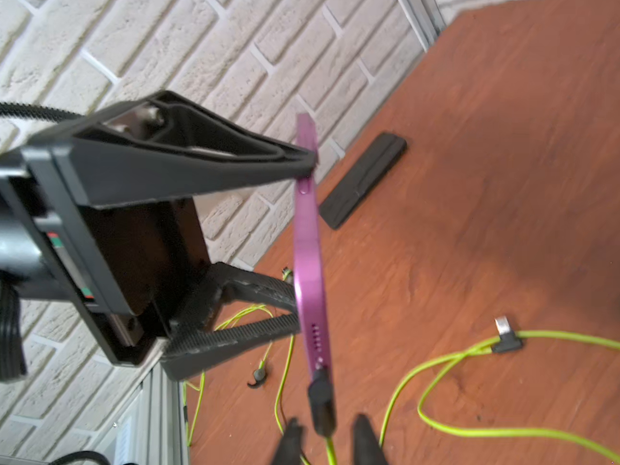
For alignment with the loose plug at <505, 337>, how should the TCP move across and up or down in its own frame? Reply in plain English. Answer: Shift 0.117 metres right and 0.058 metres down.
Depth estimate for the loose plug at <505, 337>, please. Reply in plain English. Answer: I'd estimate 0.219 metres.
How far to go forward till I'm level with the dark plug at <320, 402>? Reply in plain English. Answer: 0.006 metres more.
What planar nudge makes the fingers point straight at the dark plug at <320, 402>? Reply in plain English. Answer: Shift 0.003 metres left and 0.005 metres up.
